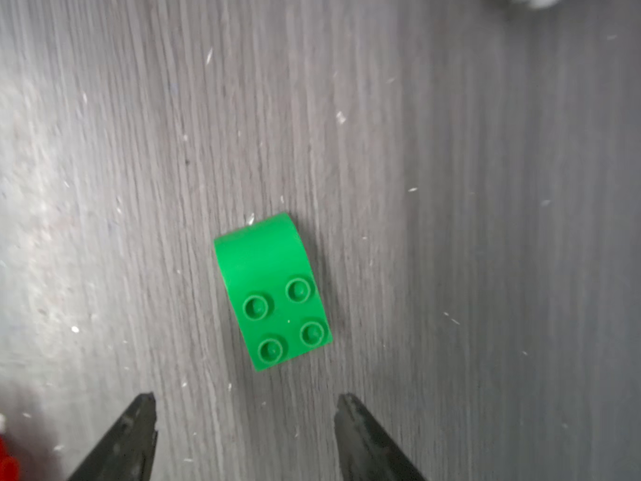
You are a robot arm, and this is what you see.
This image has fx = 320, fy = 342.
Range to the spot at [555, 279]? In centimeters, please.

17.6

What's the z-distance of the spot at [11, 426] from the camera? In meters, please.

0.111

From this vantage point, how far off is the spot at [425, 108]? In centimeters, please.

14.5

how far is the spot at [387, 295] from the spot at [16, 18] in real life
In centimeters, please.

18.1

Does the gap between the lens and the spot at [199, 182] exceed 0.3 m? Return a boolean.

false

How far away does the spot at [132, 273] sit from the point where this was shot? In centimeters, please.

11.8

